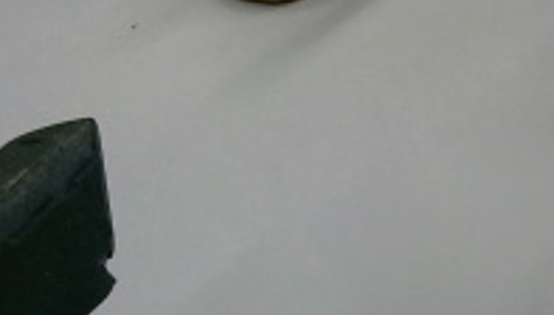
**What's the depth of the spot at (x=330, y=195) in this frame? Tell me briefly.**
About 19.5cm from the camera.

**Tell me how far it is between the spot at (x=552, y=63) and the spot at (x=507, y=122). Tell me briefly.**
I'd say 4.1cm.

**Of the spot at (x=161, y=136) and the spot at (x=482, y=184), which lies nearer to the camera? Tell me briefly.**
I'd say the spot at (x=482, y=184).

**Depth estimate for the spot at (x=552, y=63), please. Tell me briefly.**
22.8cm, roughly.

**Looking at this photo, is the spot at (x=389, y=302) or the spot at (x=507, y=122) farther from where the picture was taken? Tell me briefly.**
the spot at (x=507, y=122)

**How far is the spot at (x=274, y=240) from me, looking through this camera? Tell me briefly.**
It's about 18.5cm away.

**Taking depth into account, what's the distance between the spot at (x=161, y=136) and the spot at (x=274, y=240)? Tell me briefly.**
It comes to 7.5cm.

